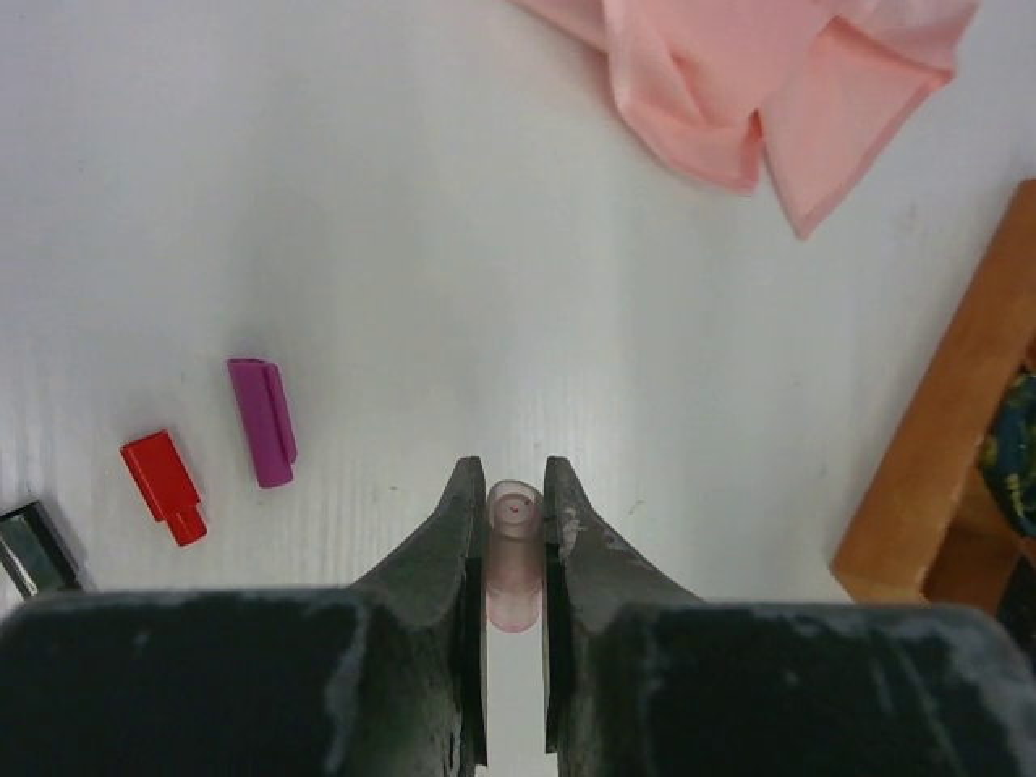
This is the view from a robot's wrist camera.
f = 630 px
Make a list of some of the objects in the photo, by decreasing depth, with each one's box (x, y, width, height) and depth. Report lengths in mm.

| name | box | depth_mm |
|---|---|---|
| brown wooden box | [832, 180, 204, 434] | 342 |
| pink cloth | [515, 0, 463, 238] | 333 |
| purple marker cap | [227, 359, 71, 130] | 195 |
| red plastic part | [121, 431, 86, 115] | 180 |

